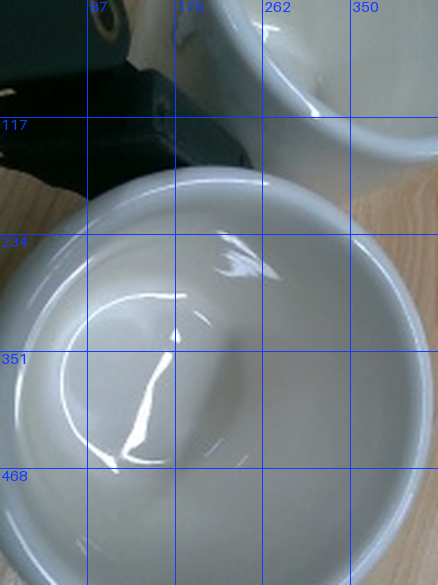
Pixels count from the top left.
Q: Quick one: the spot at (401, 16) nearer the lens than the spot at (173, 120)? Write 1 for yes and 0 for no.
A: 0
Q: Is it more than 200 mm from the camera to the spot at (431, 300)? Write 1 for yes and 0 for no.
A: 0
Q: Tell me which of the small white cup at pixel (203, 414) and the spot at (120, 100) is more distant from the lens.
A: small white cup at pixel (203, 414)
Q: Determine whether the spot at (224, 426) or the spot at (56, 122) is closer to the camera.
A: spot at (56, 122)
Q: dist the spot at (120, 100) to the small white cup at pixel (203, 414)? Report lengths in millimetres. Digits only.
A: 52
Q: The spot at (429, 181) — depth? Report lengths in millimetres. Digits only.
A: 169
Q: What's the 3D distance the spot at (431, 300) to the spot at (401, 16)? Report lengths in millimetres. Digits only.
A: 83
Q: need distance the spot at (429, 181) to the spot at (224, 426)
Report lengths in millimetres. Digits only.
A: 114
